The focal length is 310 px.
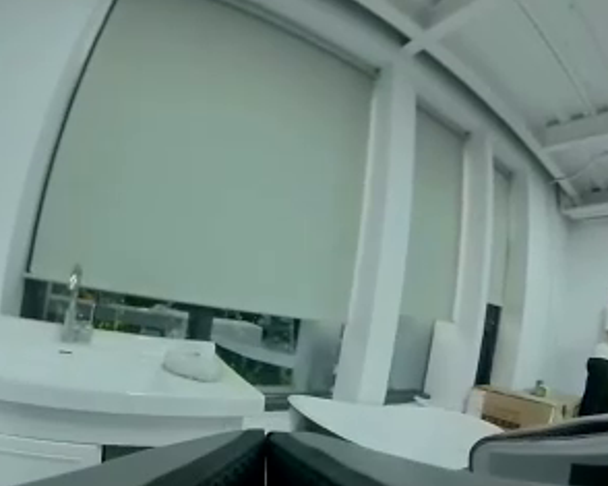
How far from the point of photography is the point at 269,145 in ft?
4.864

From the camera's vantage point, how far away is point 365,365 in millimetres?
1507

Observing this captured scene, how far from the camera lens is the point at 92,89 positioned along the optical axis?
106.3 centimetres

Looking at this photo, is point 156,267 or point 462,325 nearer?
point 156,267

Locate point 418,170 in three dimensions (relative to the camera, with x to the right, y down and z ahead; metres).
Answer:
(0.776, -0.493, 2.080)

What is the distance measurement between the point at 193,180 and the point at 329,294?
0.875 meters

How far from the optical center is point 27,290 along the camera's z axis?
3.054 feet

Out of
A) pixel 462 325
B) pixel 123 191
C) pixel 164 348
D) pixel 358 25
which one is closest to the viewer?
pixel 164 348

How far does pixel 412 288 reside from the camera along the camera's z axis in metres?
1.968

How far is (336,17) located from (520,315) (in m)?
2.716

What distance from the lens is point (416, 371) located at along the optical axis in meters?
2.242

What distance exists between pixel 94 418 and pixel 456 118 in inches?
108.20

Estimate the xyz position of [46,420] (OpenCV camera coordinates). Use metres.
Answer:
(-0.514, 0.353, 0.438)

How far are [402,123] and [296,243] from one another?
3.212 ft

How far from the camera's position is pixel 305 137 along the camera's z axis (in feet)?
5.234

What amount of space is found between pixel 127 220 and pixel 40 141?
0.438 m

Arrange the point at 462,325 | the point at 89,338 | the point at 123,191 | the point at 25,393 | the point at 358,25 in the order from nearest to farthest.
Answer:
the point at 25,393 → the point at 89,338 → the point at 123,191 → the point at 358,25 → the point at 462,325

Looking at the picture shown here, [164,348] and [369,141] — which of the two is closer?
[164,348]

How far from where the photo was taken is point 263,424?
1297 mm

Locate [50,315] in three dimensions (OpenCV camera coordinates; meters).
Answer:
(-1.223, 0.331, 1.189)

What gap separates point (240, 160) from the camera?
139.7 centimetres

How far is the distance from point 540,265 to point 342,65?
8.507ft

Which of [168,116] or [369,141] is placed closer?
[168,116]
